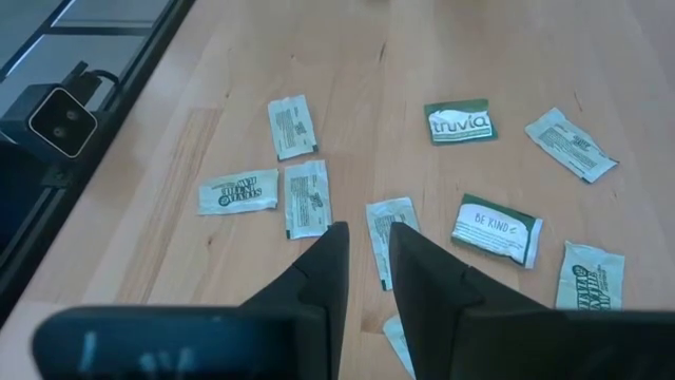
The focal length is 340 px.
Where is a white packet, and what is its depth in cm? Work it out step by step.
Position in the image: (592, 272)
Endpoints: (560, 275), (623, 278)
Size in the image = sqrt((623 - 560)^2 + (278 - 275)^2) = 63 px
Physical size: about 3.6 cm
Distance = focal length * physical size / size in the image = 340 * 3.6 / 63 = 19.4 cm
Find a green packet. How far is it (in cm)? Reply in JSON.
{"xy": [496, 228], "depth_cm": 22.7}
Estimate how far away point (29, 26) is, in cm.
182.0
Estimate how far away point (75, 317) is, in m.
0.035
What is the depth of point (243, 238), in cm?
24.2
